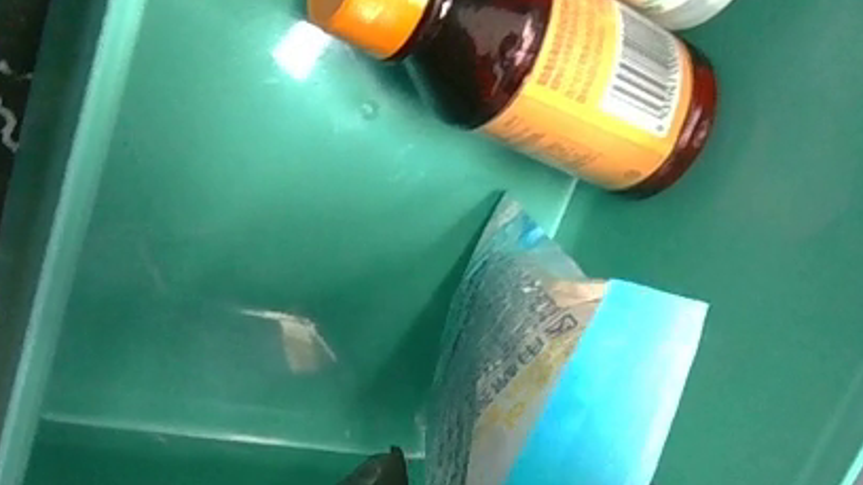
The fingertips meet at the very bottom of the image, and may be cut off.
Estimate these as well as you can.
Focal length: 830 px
how far sideways is the white-blue pouch at (561, 367) from the tool tip
In centimetres, please.
About 0.8 centimeters right.
